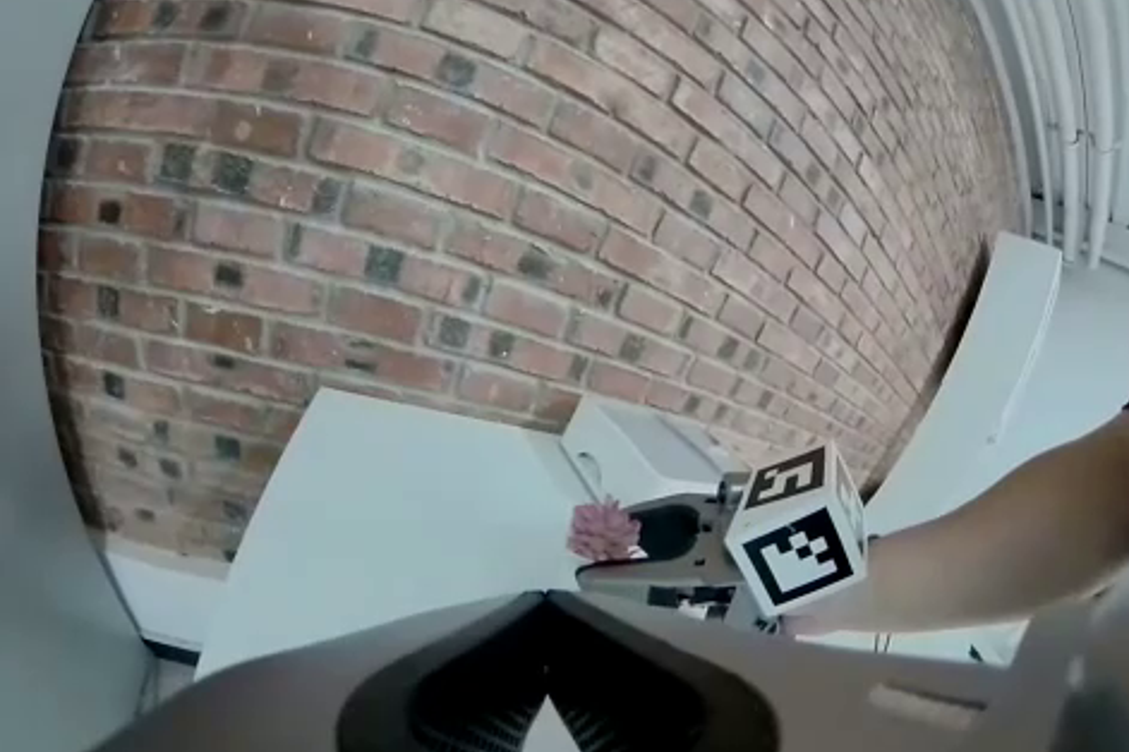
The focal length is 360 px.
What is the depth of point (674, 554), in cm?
29.4
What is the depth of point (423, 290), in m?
0.408
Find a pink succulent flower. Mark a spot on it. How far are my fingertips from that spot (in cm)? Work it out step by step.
Where the fingertips would meet: pixel (573, 584), depth ≈ 11.0 cm
Pink succulent flower: pixel (600, 532), depth ≈ 26.5 cm
Ahead = object depth - fingertip depth = 26.5 - 11.0 = 15.5 cm
Right of the fingertips ≈ 3.2 cm
Down from the fingertips ≈ 3.4 cm
Straight-line distance = √(ahead² + right² + down²) = √(15.5² + 3.2² + 3.4²) = 16.2 cm
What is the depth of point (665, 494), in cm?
36.3
